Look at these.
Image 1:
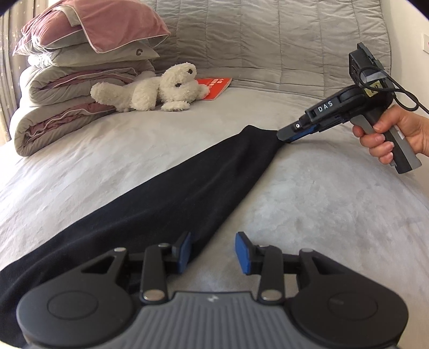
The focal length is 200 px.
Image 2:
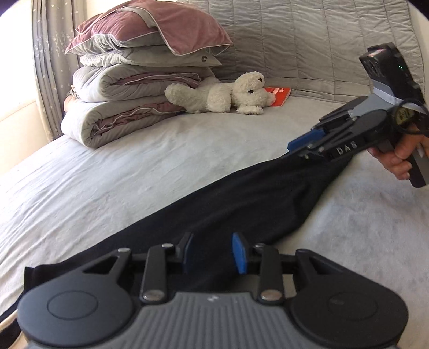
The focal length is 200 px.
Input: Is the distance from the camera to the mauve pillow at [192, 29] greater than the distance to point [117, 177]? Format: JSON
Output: {"value": true}
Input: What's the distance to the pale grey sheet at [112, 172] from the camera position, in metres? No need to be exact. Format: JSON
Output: {"value_m": 0.36}
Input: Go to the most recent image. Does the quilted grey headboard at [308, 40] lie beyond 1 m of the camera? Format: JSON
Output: {"value": false}
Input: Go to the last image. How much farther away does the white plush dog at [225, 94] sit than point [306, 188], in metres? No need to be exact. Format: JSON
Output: {"value_m": 0.32}
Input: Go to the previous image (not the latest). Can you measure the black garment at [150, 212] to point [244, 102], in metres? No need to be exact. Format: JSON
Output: {"value_m": 0.42}
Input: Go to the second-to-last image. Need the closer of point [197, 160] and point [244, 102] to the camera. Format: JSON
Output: {"value": "point [197, 160]"}
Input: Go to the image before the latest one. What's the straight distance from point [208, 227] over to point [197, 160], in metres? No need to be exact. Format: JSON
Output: {"value_m": 0.12}
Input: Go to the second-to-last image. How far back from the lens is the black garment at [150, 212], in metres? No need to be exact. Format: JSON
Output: {"value_m": 0.20}
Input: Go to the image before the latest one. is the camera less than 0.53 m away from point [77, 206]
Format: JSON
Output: {"value": true}
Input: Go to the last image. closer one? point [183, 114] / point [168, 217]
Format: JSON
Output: {"value": "point [168, 217]"}
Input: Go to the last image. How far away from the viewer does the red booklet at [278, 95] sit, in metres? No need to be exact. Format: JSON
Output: {"value_m": 0.62}
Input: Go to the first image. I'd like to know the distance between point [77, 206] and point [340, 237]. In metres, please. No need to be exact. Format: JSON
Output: {"value_m": 0.30}
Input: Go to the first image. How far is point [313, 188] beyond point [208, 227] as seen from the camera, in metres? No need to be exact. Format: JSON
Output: {"value_m": 0.04}
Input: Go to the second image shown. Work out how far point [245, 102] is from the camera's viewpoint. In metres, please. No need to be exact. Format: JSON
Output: {"value_m": 0.54}
